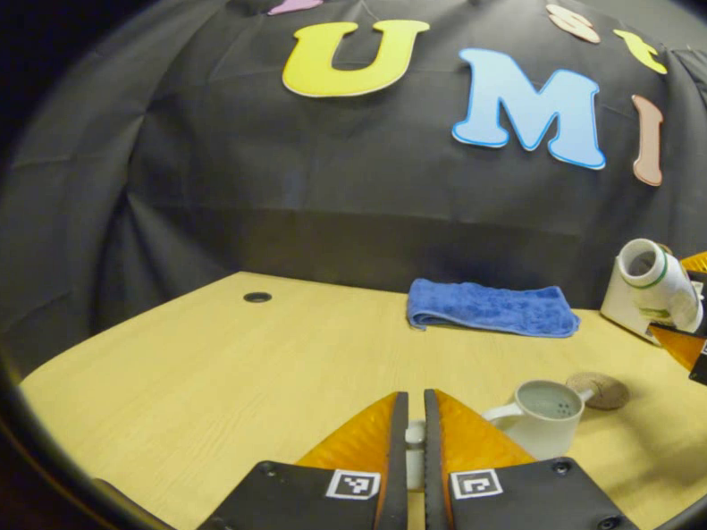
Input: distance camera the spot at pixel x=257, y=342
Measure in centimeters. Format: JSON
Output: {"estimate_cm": 38.1}
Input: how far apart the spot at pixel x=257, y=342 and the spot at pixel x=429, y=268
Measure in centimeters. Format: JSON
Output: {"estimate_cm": 39.8}
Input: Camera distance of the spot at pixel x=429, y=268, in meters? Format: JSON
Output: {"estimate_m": 0.604}
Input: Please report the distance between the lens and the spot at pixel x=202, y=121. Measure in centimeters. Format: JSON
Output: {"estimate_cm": 56.2}
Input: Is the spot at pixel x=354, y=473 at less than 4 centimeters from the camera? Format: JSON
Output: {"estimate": false}
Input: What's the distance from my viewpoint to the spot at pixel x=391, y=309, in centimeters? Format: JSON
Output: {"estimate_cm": 53.9}
